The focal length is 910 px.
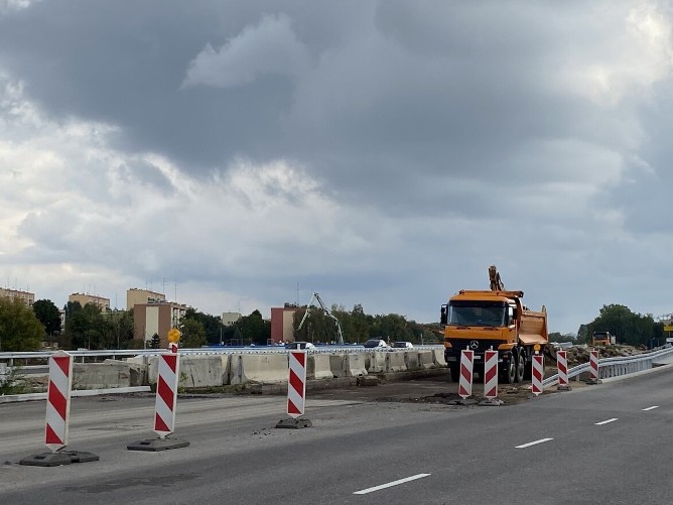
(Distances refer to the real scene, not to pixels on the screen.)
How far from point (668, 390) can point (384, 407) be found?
14.9m

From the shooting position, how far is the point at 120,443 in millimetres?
15528

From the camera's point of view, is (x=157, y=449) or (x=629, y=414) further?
(x=629, y=414)

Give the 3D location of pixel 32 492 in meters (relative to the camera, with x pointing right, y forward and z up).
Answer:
(-3.46, 10.30, -2.74)

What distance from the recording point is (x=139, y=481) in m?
11.1

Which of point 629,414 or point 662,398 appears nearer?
point 629,414

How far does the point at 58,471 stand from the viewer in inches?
475

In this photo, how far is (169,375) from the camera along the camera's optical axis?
50.0 feet

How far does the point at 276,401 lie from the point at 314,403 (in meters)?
1.25

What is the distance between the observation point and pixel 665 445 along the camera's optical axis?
15.4 metres

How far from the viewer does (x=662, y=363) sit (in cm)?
6779

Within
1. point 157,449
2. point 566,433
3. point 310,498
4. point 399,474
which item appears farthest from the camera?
point 566,433

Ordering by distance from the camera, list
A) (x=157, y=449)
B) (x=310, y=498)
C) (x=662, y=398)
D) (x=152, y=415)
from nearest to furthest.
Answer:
(x=310, y=498), (x=157, y=449), (x=152, y=415), (x=662, y=398)

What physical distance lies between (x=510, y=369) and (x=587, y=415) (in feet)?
43.2

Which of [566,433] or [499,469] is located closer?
[499,469]

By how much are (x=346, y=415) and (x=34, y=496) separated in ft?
38.2

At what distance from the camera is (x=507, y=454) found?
1382cm

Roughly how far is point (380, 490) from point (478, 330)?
2337cm

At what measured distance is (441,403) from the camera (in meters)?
24.8

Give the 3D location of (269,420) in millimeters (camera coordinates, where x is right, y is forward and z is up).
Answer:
(-1448, 19575, -3637)

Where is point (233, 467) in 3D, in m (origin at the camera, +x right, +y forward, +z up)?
(-1.40, 12.29, -2.92)

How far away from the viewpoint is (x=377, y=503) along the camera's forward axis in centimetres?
948

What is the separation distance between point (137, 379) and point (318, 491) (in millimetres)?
20584
